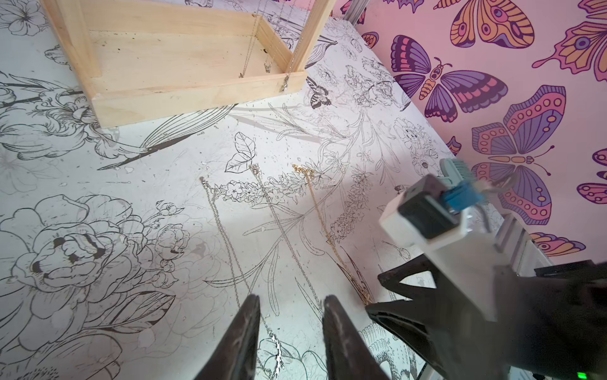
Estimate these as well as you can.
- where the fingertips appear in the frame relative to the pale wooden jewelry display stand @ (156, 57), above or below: below
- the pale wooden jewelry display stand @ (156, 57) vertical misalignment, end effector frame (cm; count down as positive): -10.4
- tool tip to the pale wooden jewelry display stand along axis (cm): 27.6
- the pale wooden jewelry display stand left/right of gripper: left
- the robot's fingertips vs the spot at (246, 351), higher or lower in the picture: higher
